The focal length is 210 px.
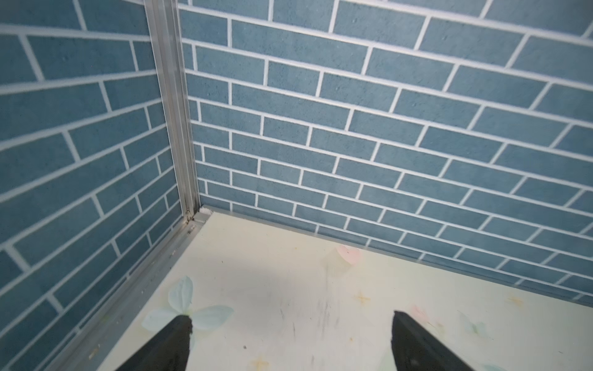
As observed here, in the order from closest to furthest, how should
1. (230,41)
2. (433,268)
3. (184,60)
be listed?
(230,41) < (184,60) < (433,268)

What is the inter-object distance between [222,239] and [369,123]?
1.124 ft

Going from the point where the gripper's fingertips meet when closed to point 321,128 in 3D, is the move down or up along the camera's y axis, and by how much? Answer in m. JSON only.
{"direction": "up", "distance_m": 0.169}

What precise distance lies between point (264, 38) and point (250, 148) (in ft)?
0.578

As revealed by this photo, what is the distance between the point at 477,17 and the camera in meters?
0.266

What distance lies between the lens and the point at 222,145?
43.1 centimetres

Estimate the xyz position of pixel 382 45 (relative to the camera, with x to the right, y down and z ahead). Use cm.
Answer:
(13.4, -20.5, 29.8)

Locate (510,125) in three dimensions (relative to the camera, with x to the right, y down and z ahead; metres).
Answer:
(0.337, -0.106, 0.317)

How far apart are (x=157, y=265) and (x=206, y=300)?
0.126 metres

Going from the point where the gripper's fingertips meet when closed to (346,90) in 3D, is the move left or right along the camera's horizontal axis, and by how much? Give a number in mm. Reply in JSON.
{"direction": "right", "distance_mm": 91}

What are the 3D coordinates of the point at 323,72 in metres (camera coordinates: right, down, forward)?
(0.053, -0.187, 0.329)

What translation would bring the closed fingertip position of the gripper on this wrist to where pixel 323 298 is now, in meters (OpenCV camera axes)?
(0.058, 0.109, 0.261)

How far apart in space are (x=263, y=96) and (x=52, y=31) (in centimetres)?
24.5

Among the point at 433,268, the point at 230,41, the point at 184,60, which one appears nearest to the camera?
the point at 230,41

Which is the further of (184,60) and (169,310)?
(184,60)

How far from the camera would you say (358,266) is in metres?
0.418

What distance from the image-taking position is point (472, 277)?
445mm

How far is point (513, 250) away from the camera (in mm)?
427

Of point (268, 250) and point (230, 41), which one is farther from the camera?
point (268, 250)

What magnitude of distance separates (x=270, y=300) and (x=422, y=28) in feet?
1.414

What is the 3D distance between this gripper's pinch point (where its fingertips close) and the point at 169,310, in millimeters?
292

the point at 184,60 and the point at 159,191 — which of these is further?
the point at 159,191

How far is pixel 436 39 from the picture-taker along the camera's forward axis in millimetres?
284

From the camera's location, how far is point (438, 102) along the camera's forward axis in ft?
1.053

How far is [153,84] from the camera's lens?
0.344 metres

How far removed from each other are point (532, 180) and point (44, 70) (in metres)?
0.674

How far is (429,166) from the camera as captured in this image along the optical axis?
0.374 metres
